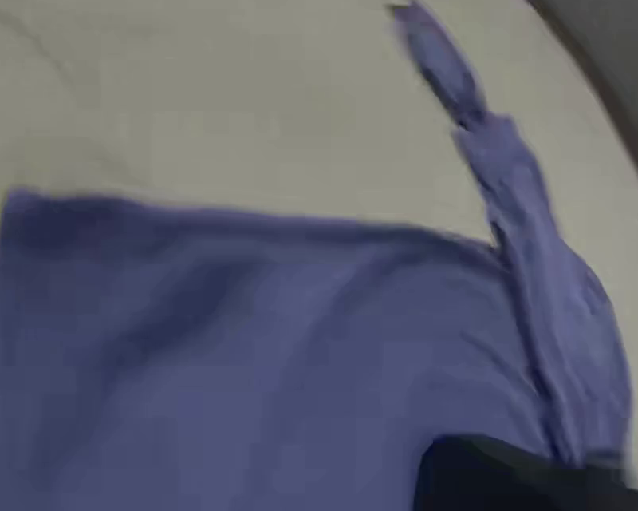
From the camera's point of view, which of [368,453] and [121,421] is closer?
[121,421]

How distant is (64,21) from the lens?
0.869ft

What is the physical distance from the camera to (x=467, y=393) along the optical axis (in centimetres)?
30.8

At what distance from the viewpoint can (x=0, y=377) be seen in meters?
0.159

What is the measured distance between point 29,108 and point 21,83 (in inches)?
0.90

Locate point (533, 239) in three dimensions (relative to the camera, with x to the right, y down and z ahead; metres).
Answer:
(0.213, -0.011, 0.427)

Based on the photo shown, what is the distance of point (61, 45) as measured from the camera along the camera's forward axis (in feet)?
0.832

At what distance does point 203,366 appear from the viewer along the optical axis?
21.7cm

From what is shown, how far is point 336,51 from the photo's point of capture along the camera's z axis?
0.422 m

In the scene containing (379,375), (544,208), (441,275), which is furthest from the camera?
(544,208)

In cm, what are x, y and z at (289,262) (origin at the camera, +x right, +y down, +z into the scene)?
(-1.8, 0.4, 27.3)

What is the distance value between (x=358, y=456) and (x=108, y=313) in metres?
0.154

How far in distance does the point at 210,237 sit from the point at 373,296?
0.113 m

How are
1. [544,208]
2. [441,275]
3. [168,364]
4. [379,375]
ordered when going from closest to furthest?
[168,364], [379,375], [441,275], [544,208]

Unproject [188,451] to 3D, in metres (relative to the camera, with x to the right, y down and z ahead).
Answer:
(-0.054, 0.092, 0.194)

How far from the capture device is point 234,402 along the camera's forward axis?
216mm

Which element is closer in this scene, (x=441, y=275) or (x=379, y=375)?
(x=379, y=375)

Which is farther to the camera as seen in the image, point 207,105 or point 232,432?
point 207,105

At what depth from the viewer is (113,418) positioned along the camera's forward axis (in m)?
0.182

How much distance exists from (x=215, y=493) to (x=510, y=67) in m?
0.758

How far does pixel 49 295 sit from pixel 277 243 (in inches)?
5.33

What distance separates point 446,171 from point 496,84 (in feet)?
0.972

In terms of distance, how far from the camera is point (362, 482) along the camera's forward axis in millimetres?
233
